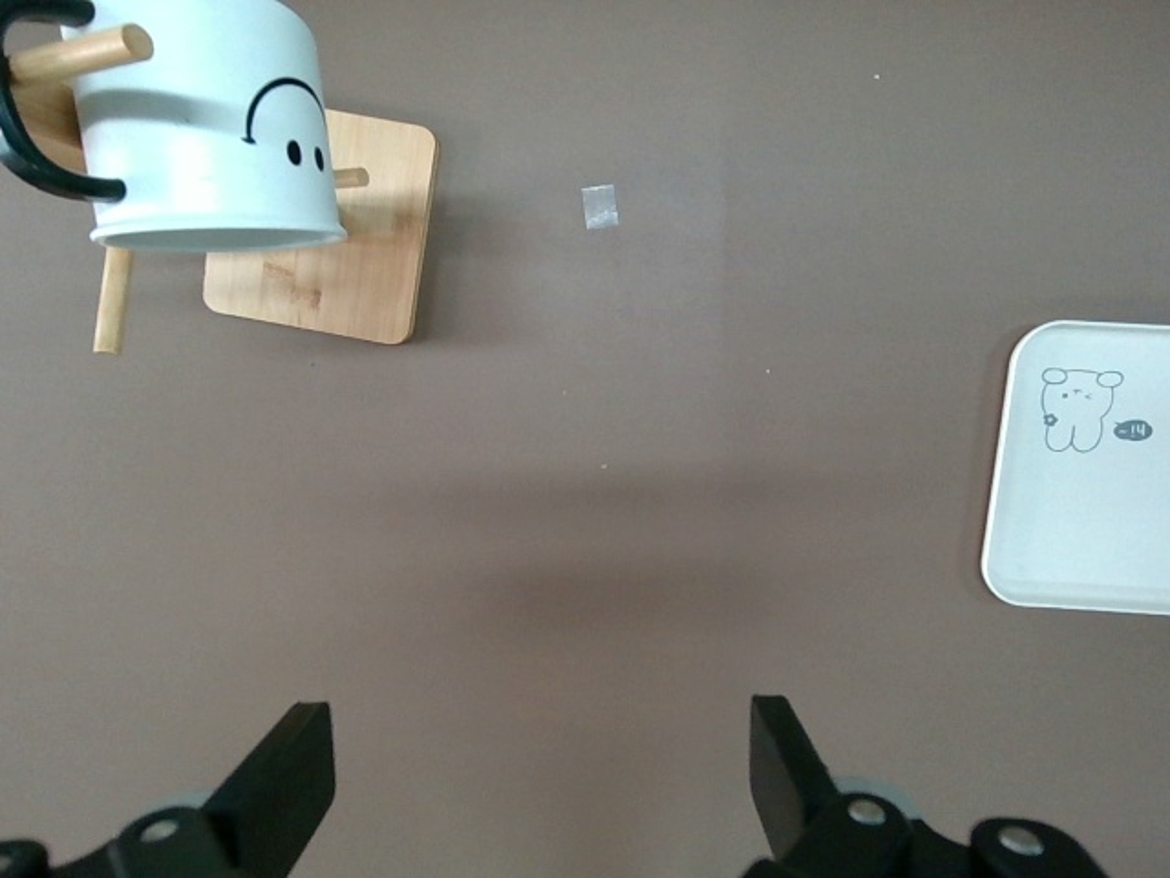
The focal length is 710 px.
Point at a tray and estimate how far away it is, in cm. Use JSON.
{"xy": [1079, 516], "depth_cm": 54.0}
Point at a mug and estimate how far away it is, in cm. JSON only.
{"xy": [205, 138], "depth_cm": 24.9}
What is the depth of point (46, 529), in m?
0.578
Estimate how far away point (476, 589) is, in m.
0.570
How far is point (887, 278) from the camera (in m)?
0.522
